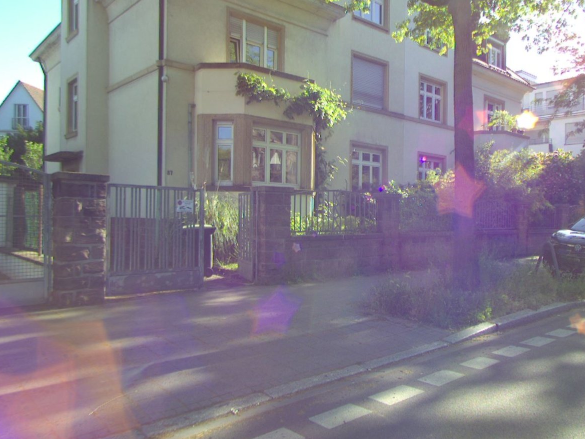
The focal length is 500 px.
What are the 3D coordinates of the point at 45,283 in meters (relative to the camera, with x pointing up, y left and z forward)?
(-0.85, 3.41, 7.20)

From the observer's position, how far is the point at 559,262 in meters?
9.22

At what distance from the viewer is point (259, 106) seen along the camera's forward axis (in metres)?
13.7

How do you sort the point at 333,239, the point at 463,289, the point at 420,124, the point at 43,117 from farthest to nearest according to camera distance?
1. the point at 43,117
2. the point at 420,124
3. the point at 333,239
4. the point at 463,289

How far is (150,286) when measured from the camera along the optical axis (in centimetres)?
812

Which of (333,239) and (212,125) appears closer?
(333,239)

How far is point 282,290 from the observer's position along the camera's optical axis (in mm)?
8478

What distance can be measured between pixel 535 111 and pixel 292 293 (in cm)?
3922

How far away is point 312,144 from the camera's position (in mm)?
15631

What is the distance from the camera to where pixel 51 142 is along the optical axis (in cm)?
2219

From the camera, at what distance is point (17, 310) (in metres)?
6.88

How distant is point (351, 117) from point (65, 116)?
10.1m

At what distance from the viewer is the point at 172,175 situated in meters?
13.5

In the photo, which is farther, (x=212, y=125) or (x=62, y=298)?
(x=212, y=125)

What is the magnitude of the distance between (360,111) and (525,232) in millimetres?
7025

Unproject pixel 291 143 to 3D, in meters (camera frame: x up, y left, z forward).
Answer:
(2.14, 0.03, 14.62)

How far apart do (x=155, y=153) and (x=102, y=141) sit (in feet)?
12.3

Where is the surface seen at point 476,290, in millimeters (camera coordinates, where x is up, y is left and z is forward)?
(-1087, -2917, 7658)

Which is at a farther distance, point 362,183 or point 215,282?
point 362,183

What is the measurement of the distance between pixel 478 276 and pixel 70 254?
20.2ft

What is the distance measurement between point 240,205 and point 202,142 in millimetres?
3831

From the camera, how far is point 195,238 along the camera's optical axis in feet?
28.2

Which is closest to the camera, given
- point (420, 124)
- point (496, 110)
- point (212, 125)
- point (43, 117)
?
point (212, 125)
